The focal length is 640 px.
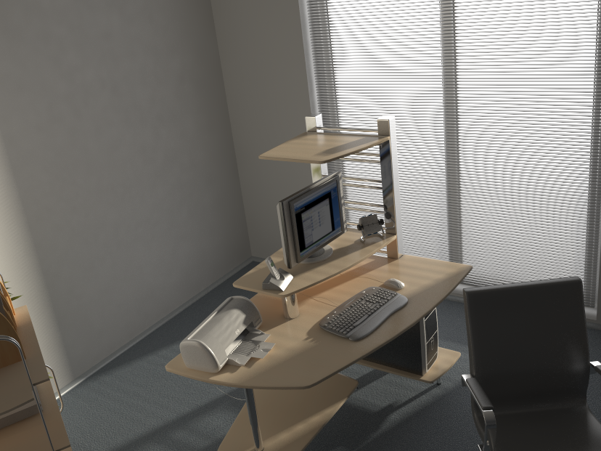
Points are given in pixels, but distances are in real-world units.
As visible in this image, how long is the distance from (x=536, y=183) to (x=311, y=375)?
6.94ft

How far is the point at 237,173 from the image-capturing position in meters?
5.39

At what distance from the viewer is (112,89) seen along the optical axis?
420 cm

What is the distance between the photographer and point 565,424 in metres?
2.70

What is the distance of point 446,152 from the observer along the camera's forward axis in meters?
4.35

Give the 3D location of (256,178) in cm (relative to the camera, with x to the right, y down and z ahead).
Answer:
(-36, -39, 530)

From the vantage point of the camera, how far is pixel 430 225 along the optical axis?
4.64 m

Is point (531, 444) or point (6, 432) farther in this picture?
point (531, 444)

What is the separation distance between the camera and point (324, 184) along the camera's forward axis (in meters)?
3.44

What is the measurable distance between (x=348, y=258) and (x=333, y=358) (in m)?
0.71

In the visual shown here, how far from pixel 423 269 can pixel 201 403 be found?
1.56 meters

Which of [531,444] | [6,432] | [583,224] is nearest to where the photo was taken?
[6,432]

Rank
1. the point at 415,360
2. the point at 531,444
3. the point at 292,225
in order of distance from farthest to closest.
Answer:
the point at 415,360 > the point at 292,225 > the point at 531,444

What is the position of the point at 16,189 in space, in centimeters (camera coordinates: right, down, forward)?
(-166, -21, 372)

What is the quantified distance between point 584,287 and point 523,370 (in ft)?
5.68

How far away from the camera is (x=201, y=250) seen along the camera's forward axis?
5.13 m

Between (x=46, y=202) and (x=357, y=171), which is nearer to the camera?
(x=46, y=202)

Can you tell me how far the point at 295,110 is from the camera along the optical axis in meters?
4.82

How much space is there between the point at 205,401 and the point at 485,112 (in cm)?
251

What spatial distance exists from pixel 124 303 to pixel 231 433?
1662 mm

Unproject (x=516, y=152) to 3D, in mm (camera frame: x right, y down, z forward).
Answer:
(1366, -460, 4094)

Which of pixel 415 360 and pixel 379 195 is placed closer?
pixel 415 360

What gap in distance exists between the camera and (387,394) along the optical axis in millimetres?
3796
